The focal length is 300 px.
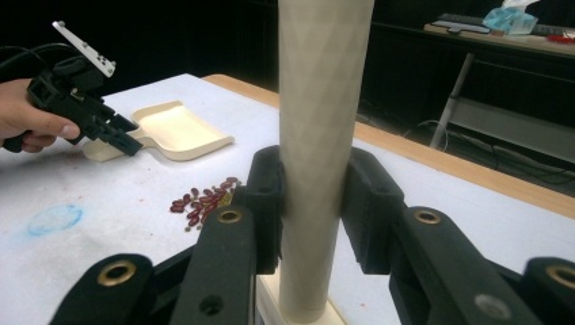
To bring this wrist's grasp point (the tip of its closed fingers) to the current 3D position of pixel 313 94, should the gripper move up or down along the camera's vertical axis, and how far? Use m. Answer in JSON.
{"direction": "up", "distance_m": 0.024}

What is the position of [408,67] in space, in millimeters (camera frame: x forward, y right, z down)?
(1706, 708, -554)

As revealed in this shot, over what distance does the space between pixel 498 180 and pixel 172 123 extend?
0.535 metres

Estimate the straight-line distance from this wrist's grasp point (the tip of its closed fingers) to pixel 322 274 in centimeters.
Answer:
3.9

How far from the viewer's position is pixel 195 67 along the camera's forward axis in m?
1.482

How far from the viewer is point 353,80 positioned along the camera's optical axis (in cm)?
7.5

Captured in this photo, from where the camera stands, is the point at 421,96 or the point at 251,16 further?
the point at 421,96

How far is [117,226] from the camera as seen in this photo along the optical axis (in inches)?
12.30

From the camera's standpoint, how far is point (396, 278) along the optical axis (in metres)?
0.075

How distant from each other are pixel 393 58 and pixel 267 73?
0.776 m

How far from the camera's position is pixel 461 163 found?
0.490m

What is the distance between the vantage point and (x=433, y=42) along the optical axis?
100.8cm

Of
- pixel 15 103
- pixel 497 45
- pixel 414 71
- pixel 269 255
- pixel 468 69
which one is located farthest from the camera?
pixel 414 71

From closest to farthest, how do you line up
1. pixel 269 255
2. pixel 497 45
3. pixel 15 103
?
pixel 269 255
pixel 15 103
pixel 497 45

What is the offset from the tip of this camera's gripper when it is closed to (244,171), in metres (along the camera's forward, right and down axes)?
(0.295, -0.067, 0.006)

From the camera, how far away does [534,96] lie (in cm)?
133.9

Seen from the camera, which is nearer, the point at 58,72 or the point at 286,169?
the point at 286,169

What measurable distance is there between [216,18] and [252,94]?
1.023m

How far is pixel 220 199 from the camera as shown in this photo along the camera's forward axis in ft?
1.167

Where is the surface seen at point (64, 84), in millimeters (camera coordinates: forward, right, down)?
(344, -262, -92)

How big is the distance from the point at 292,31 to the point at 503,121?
1757 mm

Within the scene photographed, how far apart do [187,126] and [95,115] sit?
155mm

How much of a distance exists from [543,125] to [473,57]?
0.449 metres

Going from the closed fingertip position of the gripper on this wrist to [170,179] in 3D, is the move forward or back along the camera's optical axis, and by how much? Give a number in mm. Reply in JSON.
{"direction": "forward", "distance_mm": 271}

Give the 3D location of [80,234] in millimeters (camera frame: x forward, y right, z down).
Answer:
(301, -212, 75)

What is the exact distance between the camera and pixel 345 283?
0.274m

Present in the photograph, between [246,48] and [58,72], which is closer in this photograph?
[58,72]
